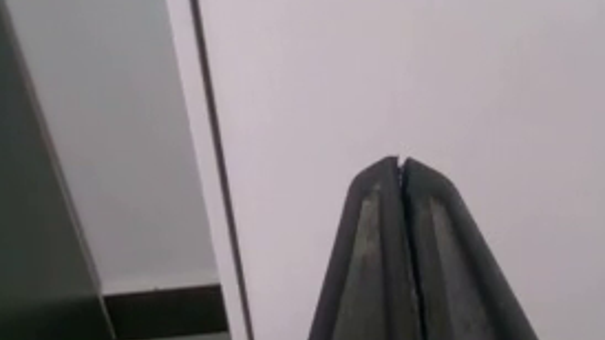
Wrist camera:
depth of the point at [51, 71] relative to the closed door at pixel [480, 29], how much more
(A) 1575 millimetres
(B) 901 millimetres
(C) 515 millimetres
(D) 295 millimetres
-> (D)
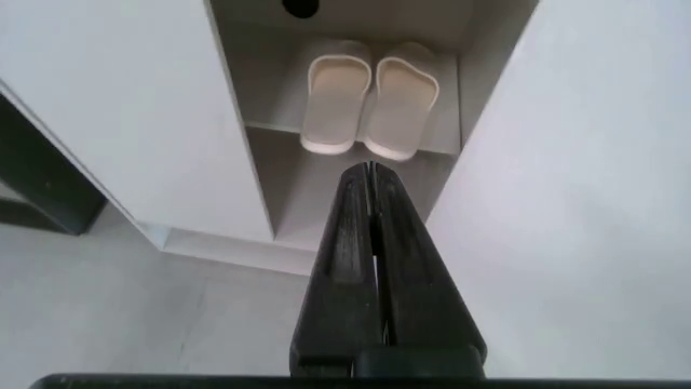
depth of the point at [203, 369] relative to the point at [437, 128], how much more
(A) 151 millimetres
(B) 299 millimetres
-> (A)
